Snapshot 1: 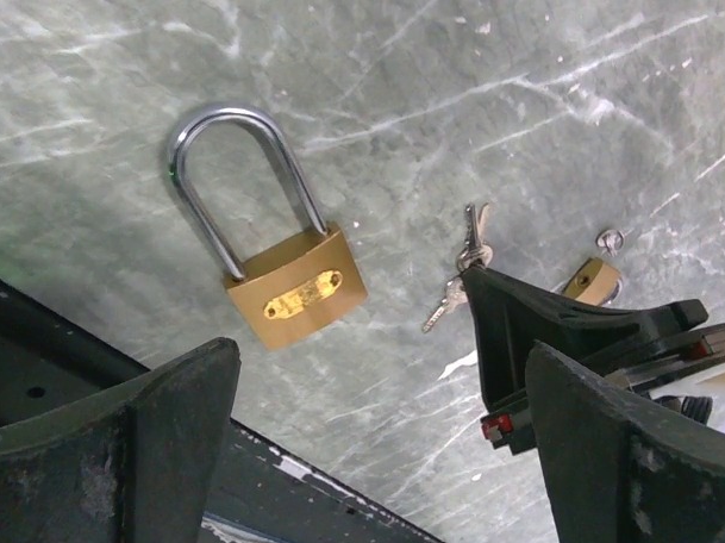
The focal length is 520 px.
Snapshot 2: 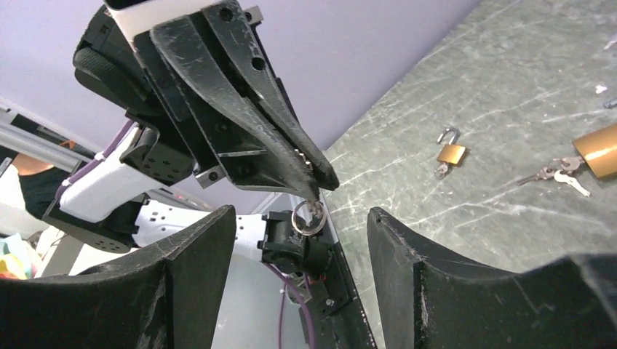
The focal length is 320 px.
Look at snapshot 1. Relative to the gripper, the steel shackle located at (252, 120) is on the left.
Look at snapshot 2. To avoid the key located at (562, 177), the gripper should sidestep left.
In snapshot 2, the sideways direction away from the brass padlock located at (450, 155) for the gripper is left.
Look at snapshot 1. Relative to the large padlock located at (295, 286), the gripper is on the right.
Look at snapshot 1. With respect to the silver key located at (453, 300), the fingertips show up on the left side of the frame.
